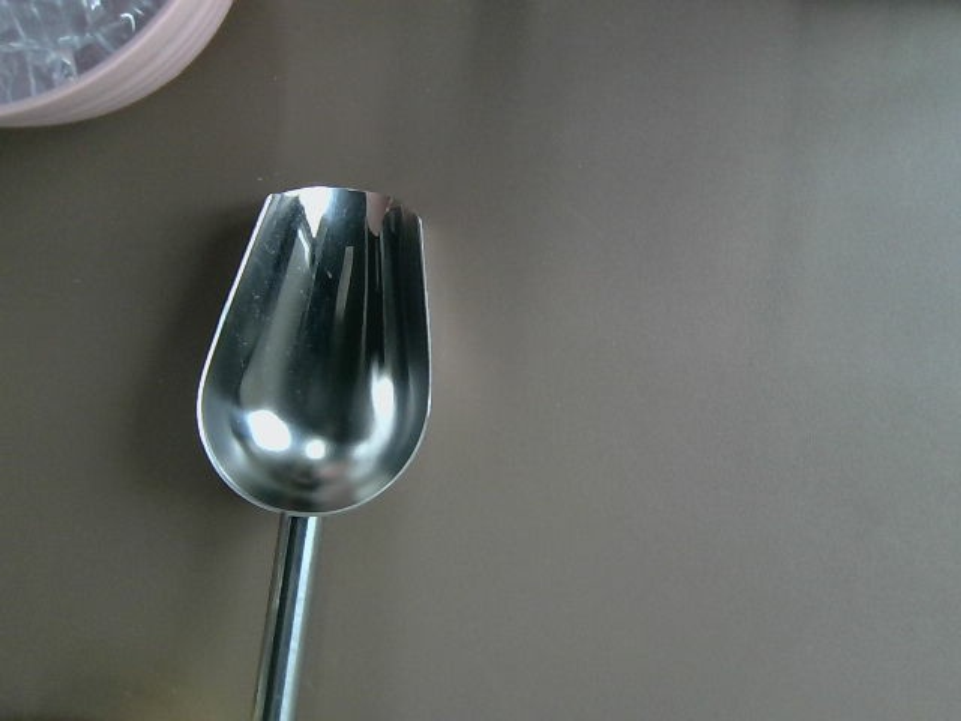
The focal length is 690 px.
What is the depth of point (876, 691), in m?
0.348
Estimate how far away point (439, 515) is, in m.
0.340
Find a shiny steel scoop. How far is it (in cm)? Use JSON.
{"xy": [319, 361], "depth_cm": 31.3}
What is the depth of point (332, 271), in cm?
31.8
